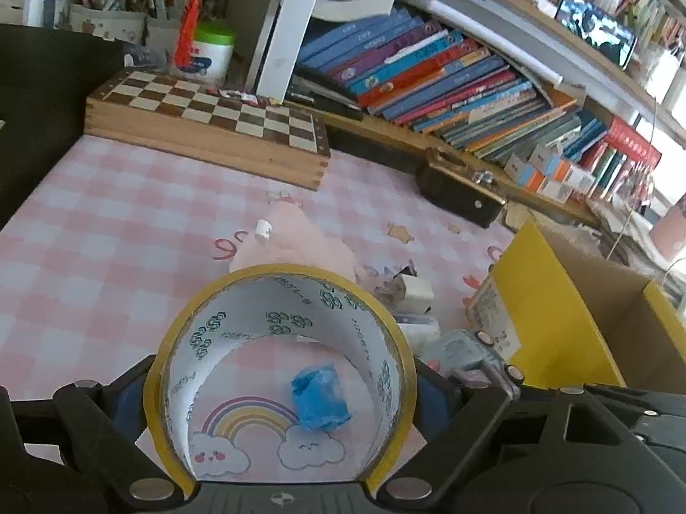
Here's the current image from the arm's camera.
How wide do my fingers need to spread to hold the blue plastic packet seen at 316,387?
Around 0.031 m
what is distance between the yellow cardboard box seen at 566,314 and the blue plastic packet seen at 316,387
Around 0.197 m
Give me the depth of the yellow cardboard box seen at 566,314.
Around 0.276 m
